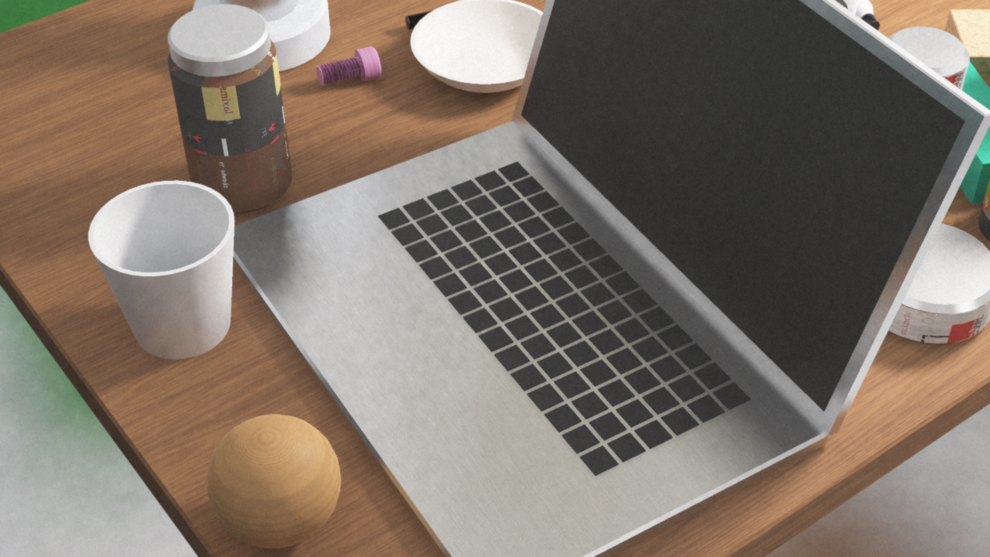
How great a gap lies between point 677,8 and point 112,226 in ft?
1.23

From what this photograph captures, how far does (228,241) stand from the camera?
2.922 feet

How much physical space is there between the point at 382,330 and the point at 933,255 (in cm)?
35.1

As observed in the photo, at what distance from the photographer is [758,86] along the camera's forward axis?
879mm

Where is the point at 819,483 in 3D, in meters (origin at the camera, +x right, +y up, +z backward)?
(0.186, -0.118, -0.858)

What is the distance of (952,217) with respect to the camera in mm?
1025

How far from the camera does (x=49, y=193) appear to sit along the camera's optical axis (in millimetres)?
1051

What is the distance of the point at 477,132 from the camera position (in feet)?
3.60

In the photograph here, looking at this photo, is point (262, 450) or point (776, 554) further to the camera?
point (776, 554)

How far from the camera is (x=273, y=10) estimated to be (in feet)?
3.73

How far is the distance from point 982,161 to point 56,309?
623 mm

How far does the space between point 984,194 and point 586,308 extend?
302 millimetres

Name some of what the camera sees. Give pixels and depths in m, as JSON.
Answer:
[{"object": "ball", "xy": [273, 481], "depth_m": 0.780}, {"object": "cup", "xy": [165, 243], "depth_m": 0.950}]

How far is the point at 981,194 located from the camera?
103.0 centimetres

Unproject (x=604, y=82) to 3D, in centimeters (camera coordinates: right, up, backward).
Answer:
(7.3, 13.1, -99.5)

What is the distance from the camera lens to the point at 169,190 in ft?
3.05

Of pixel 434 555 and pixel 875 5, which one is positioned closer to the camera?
pixel 434 555

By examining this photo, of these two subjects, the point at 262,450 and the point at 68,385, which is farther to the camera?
the point at 68,385
